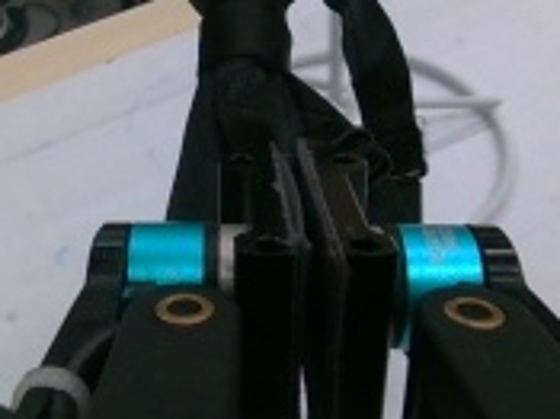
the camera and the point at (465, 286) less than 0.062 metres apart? no
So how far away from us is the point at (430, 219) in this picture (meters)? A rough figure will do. 0.29 metres
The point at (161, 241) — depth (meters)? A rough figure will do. 0.09 metres
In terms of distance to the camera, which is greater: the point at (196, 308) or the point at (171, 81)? the point at (171, 81)
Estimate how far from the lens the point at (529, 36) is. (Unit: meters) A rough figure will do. 0.37 metres
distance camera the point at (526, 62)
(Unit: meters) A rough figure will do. 0.36 metres
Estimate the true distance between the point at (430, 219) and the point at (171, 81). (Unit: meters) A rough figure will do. 0.15 metres
